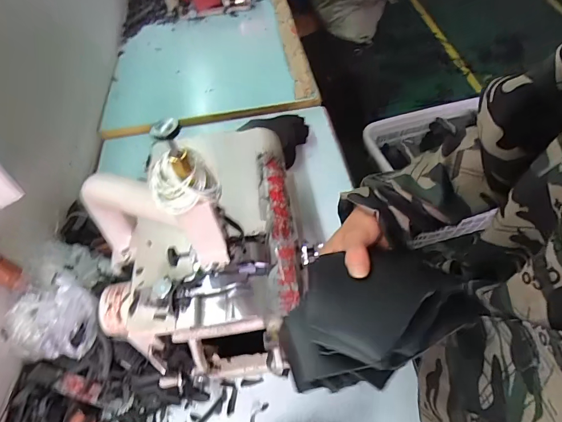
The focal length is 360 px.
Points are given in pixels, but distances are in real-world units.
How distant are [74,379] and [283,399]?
0.289 meters

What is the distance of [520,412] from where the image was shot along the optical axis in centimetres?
27.4

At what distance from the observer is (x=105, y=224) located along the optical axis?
19.22 inches

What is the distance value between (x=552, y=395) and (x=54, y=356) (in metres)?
0.565

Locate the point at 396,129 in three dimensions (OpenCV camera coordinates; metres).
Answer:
(0.484, -0.341, 1.518)

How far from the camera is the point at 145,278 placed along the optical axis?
0.463 meters

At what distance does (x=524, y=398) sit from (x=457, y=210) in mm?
181

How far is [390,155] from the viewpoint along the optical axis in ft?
4.507

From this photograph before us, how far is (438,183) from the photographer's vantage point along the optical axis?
1.271 ft

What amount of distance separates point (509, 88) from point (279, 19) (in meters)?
0.961

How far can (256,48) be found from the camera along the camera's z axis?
1.102 m

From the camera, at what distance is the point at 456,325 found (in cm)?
29.1

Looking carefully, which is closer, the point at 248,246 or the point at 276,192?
the point at 248,246

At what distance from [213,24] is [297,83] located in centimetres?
39.0

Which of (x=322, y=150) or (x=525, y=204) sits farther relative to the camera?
(x=322, y=150)

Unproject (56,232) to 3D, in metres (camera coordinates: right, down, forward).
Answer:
(-0.396, 0.039, 0.641)

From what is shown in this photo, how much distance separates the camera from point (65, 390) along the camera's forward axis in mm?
497

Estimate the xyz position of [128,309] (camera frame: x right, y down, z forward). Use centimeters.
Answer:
(-18.5, 12.0, 44.1)

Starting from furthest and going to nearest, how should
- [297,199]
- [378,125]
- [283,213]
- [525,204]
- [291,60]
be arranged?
[378,125]
[291,60]
[297,199]
[283,213]
[525,204]

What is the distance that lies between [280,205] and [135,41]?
83.2cm

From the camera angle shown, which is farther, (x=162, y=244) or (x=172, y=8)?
(x=172, y=8)

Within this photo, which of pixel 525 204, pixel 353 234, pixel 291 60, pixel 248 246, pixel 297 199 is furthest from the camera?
pixel 291 60

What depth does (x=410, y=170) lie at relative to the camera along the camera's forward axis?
1.370 ft
